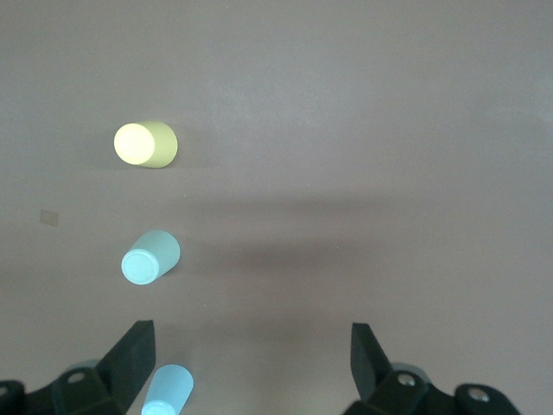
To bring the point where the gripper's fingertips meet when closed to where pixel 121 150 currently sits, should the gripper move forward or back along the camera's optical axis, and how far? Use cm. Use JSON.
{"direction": "forward", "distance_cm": 29.8}

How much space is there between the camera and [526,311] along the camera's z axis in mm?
600

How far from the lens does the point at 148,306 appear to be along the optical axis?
59.4 cm

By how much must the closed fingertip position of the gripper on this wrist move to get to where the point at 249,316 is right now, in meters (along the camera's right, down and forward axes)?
(-0.042, 0.132, 0.434)

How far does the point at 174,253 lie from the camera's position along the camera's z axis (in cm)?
55.3

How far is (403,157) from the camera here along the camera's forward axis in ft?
1.803

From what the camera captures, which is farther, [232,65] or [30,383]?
[30,383]

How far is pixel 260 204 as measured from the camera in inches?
22.12

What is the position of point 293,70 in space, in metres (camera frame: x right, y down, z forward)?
(0.023, -0.218, 0.524)

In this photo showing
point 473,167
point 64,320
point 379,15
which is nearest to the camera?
point 379,15

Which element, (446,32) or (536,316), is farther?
(536,316)

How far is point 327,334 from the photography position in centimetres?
60.5

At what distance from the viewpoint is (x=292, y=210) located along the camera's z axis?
1.851 feet

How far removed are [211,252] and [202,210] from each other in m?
0.075

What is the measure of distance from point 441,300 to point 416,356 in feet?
0.386

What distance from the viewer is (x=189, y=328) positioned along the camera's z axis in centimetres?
60.2

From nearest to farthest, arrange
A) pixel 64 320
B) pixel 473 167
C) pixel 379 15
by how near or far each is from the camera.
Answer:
1. pixel 379 15
2. pixel 473 167
3. pixel 64 320

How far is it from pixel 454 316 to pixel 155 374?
1.813 ft

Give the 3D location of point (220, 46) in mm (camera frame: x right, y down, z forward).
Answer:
(-90, -253, 517)

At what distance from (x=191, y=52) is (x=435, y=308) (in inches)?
23.64

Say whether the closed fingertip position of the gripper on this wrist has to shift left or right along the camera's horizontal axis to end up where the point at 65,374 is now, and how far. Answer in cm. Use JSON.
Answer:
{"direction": "left", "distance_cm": 6.7}

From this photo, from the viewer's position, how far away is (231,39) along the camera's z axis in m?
0.516

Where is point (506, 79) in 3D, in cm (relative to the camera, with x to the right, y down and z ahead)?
(36.5, -20.6, 52.9)

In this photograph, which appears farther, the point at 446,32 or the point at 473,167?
the point at 473,167

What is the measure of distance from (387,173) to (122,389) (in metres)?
0.510

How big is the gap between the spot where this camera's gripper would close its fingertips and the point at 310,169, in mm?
413

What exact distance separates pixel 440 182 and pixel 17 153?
27.60 inches
